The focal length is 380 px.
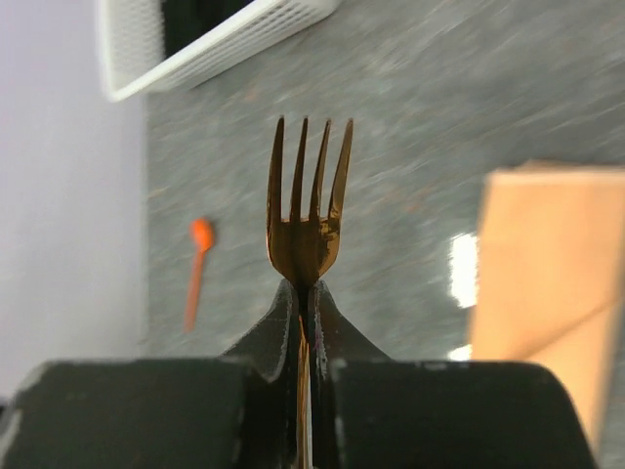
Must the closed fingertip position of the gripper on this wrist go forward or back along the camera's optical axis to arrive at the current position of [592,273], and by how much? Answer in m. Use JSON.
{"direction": "forward", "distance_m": 0.101}

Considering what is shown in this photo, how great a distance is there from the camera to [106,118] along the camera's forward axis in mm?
650

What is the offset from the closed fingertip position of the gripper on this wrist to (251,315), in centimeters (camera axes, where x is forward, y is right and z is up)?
(33.4, -7.3, -8.0)

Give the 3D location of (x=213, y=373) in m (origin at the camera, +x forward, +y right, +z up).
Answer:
(0.034, -0.009, -0.012)

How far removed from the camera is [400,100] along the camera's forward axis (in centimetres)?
35.1

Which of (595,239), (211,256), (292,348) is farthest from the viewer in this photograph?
(211,256)

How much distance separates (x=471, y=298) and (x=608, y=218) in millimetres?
113

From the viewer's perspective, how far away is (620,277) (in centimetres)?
24.3

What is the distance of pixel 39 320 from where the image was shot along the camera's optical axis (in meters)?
0.598

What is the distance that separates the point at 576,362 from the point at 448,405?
288 millimetres

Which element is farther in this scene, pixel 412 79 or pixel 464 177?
pixel 412 79

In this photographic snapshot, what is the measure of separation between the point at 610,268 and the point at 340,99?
273 millimetres

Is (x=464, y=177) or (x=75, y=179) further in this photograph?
(x=75, y=179)

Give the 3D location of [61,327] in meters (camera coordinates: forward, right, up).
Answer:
(0.622, -0.411, -0.152)

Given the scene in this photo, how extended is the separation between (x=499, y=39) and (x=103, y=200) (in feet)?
2.063

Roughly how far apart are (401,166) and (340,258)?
11.1 centimetres

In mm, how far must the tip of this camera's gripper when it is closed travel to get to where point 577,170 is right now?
214

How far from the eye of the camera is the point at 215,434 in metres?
0.031

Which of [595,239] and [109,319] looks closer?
[595,239]

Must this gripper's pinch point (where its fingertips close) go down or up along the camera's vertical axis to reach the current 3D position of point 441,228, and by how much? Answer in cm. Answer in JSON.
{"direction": "up", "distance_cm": 2.7}

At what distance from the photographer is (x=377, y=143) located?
367mm

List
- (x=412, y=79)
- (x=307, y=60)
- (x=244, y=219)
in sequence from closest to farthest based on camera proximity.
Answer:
1. (x=412, y=79)
2. (x=307, y=60)
3. (x=244, y=219)

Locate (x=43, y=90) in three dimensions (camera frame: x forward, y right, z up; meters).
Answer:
(0.577, -0.409, 0.222)

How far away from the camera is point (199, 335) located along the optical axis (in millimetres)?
553

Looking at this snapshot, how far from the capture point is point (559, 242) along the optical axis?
0.261 meters

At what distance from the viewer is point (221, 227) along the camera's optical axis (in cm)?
51.6

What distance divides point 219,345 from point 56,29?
0.544m
